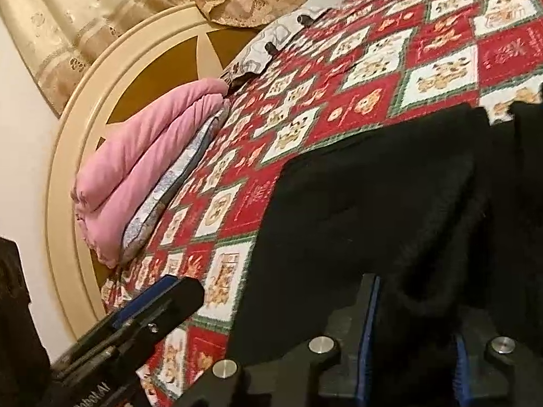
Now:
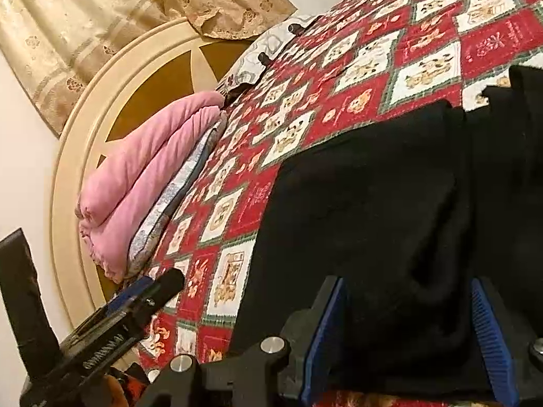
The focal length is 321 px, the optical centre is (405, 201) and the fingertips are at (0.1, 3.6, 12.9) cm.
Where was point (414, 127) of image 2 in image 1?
[429, 140]
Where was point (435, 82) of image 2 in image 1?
[449, 87]
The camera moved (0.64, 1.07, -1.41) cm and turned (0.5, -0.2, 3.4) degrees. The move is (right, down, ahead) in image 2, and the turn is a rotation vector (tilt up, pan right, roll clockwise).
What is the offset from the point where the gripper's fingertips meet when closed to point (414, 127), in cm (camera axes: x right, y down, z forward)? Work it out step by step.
In image 1: (429, 140)
Lens distortion: too large to triangulate
Depth by eye ≈ 16.0 cm
Right of the camera = (x - centre x) · depth / focal length = (414 - 405) · 16.0 / 321 = 0.4 cm
Down from the camera = (y - centre y) · depth / focal length = (127 - 201) · 16.0 / 321 = -3.7 cm
Offset = (right, down, depth) - fingertips = (0.4, -3.7, 16.0) - (0.1, 3.6, 12.9) = (0.3, -7.3, 3.1) cm
Between the fingers? no
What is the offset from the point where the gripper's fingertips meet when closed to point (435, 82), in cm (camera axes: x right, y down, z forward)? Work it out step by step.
In image 1: (449, 87)
Lens distortion: small
With the camera's turn undone = (449, 87) rotated by (-0.5, 0.2, -3.4) degrees = (443, 88)
Disparity in x = 443 - 435 = 8 px, too small to triangulate
Depth by eye ≈ 27.4 cm
Right of the camera ≈ 2.6 cm
Down from the camera ≈ -10.7 cm
Offset = (right, down, depth) - fingertips = (2.6, -10.7, 27.4) - (0.1, 3.6, 12.9) = (2.5, -14.3, 14.5) cm
Between the fingers? no
